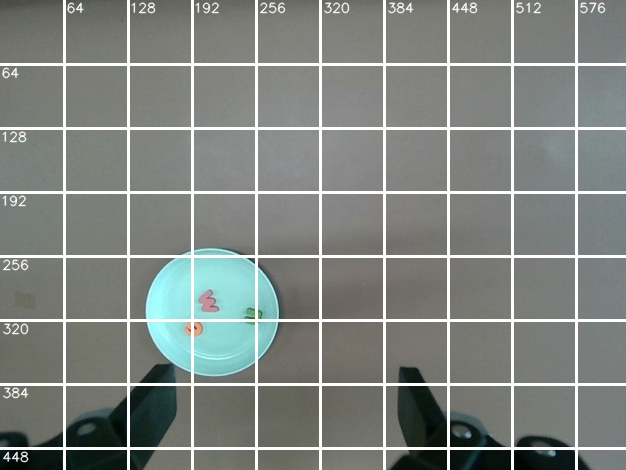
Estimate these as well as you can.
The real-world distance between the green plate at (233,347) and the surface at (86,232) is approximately 284 mm.
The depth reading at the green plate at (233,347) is 591 mm.
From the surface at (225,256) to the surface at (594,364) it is 616 mm.
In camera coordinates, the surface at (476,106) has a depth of 559 mm.
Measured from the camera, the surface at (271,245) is 579 mm away.
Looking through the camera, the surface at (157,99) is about 549 mm away.
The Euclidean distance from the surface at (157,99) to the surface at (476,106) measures 470 mm.
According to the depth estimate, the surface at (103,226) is 571 mm from the camera.
